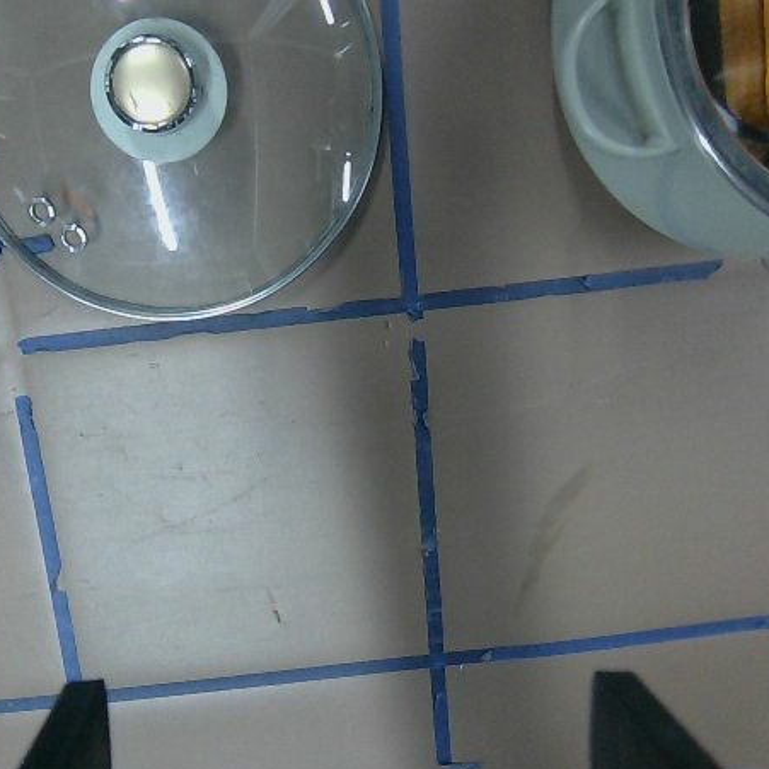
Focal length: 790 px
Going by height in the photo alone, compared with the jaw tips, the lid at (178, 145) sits higher.
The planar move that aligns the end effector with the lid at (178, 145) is 7 centimetres to the left and 17 centimetres up.
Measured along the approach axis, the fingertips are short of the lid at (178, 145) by 26 centimetres.
